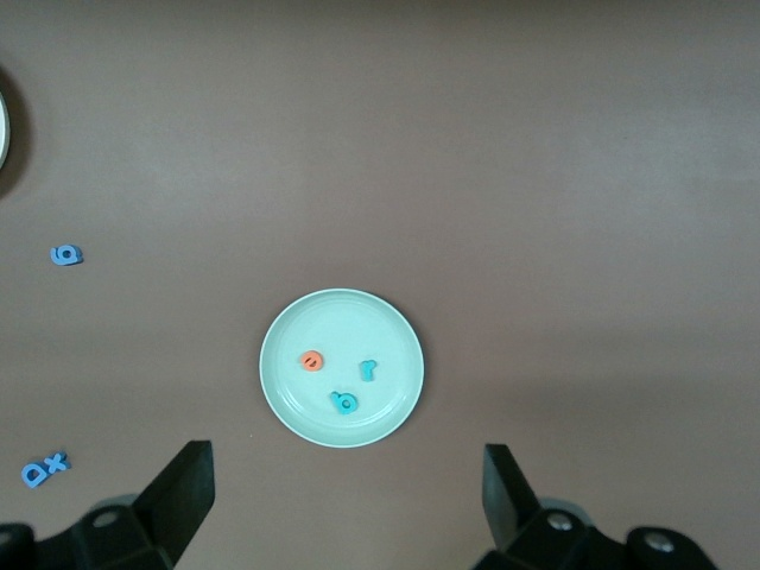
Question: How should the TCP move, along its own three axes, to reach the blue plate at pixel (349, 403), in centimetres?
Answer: Left by 2.7 cm, down by 13.2 cm and forward by 39.6 cm.

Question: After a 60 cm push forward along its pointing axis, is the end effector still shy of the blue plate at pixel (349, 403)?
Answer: No.

